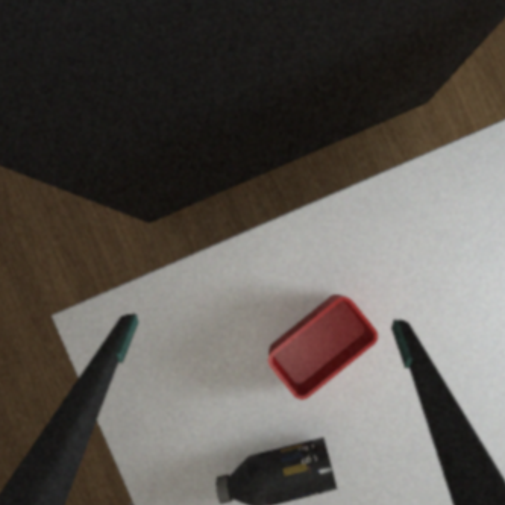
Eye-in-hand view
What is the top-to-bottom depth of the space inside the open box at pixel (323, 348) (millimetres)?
52
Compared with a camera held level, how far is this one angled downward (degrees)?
86
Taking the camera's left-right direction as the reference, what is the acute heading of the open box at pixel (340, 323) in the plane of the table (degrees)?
39
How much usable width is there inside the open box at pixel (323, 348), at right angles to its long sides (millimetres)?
57
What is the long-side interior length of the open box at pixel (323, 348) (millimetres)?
111
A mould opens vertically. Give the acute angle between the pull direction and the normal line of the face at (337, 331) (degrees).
0
